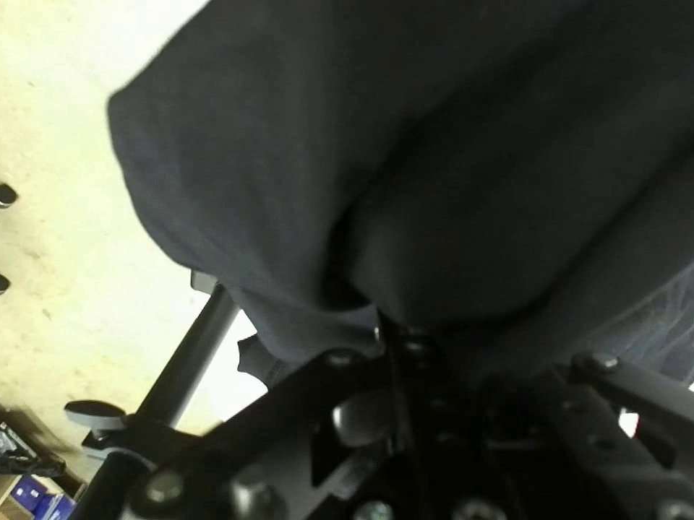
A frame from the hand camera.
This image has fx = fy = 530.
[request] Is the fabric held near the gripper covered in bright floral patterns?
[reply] No, the fabric is plain.
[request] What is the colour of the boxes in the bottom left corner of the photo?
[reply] Blue.
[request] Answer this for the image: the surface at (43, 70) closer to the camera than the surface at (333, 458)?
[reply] Nope.
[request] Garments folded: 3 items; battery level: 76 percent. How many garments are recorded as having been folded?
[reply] The record states that 3 garments have been folded.
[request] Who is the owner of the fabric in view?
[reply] The photo cannot show that.
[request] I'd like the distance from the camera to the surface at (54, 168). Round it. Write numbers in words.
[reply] One hundred fifty-seven centimetres.
